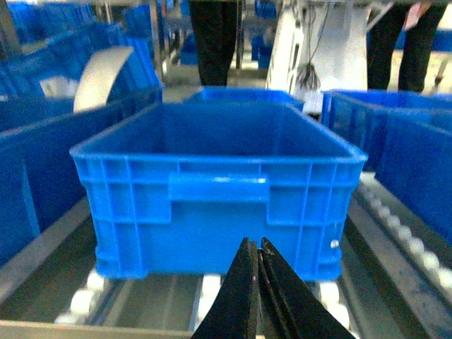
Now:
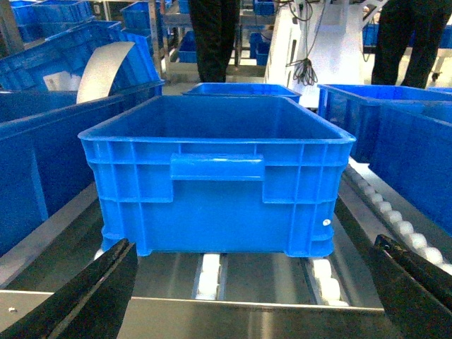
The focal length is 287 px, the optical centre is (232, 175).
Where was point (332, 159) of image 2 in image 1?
[342, 179]
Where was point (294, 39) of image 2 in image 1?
[297, 43]
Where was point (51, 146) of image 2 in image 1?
[44, 158]
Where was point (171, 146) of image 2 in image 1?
[169, 164]
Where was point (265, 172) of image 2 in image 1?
[269, 193]
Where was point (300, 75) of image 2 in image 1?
[303, 79]
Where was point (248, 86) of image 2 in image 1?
[250, 91]
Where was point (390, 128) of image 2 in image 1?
[397, 139]
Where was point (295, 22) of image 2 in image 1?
[298, 26]
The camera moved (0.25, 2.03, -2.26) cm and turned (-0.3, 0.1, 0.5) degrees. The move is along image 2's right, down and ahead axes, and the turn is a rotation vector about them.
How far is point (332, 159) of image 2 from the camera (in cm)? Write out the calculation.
In image 1: (342, 179)
Lens distortion: small
Without the rotation = (342, 179) rotated by (0.3, -0.1, -0.5) degrees = (341, 177)
Parallax in y = 177 - 159 = 18 px
Pixels from centre = 177 - 175 = 2 px
Depth = (focal length · move down - pixels from centre · move ahead) / parallax = (287 · 2.03 - 2 · (-2.26)) / 18 = (582.61 - (-4.52)) / 18 = 587.13 / 18 = 32.6 cm
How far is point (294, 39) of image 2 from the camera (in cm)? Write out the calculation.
In image 1: (297, 43)
Lens distortion: small
Without the rotation = (297, 43) rotated by (0.3, -0.1, -0.5) degrees = (295, 41)
Parallax in y = 41 - 39 = 2 px, too small to triangulate
Estimated depth ≈ 152.2 cm
